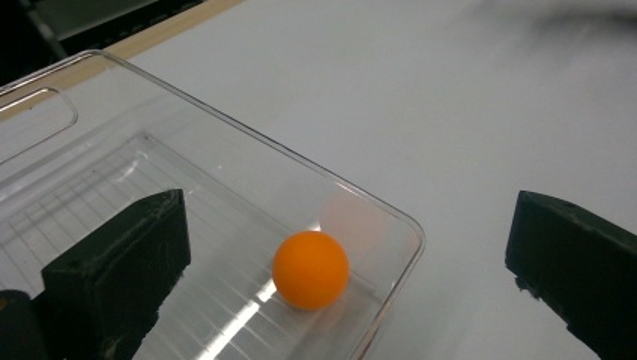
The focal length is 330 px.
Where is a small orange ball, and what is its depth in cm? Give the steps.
Pixel: (310, 264)
Edge pixels: (310, 231), (310, 309)
Span in pixels = 309 - 231 = 78 px
Real span ≈ 3.9 cm
Depth = focal length · real span / span in pixels = 330 · 3.9 / 78 = 16.5 cm
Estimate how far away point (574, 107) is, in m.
0.296
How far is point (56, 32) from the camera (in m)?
1.347
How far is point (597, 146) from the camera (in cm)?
26.4
